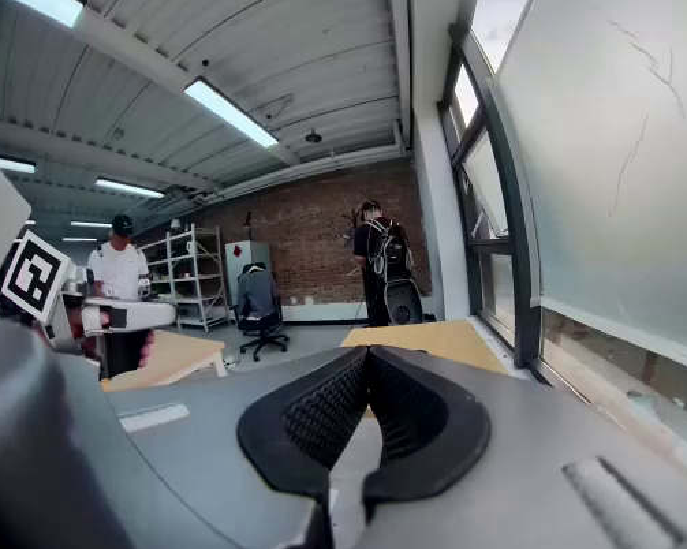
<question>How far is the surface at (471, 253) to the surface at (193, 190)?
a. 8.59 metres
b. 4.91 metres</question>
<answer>b. 4.91 metres</answer>
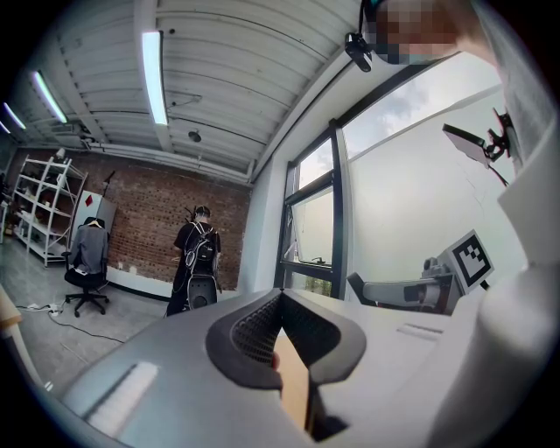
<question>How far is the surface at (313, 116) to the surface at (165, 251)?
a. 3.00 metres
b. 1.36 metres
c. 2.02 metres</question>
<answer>a. 3.00 metres</answer>
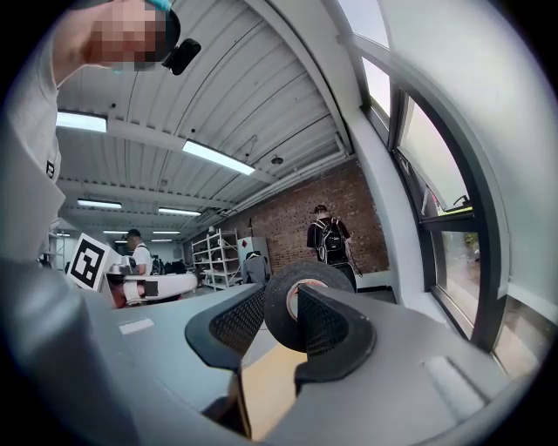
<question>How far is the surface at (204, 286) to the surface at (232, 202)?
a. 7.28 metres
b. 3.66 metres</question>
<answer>b. 3.66 metres</answer>
